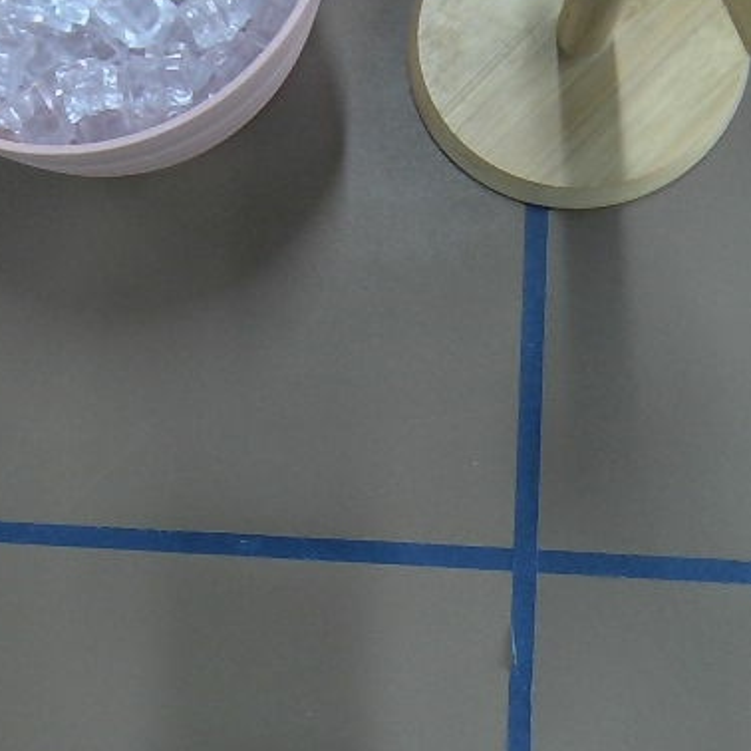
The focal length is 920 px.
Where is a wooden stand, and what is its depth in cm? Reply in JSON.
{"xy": [573, 92], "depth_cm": 40.7}
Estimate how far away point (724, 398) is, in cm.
39.8
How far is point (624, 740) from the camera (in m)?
0.386
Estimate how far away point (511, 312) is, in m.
0.411
